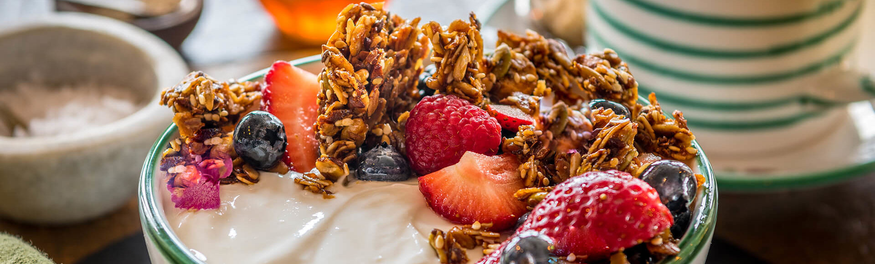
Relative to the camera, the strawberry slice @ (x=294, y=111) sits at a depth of 26 centimetres.
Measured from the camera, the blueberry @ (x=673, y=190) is 22 centimetres away.
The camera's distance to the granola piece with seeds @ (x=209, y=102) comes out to 24 centimetres.
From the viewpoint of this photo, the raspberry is 25 centimetres away.
